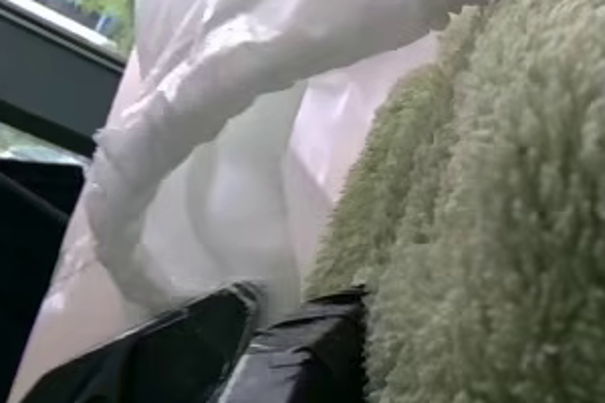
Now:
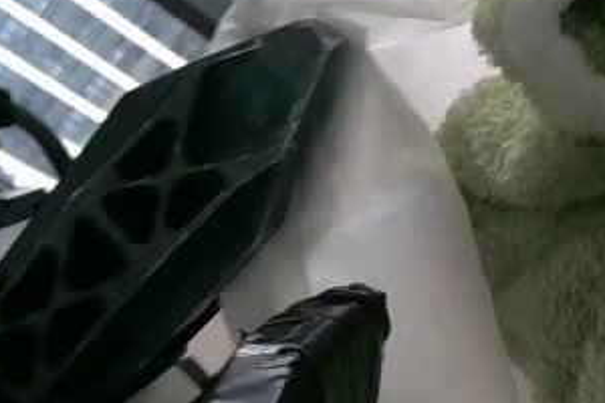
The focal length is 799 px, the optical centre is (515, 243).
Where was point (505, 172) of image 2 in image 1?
moved
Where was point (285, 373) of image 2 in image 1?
on the gripper
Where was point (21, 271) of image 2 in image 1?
on the gripper
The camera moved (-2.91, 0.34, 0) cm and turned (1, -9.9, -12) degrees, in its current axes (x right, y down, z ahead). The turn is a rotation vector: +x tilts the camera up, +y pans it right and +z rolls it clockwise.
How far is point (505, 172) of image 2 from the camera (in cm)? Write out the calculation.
Same point in image 1: it moved, so can't triangulate
Estimated depth ≈ 10.9 cm
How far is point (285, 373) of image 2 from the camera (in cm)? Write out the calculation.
Same point in image 1: it moves with the camera, so can't triangulate
Estimated depth ≈ 7.1 cm
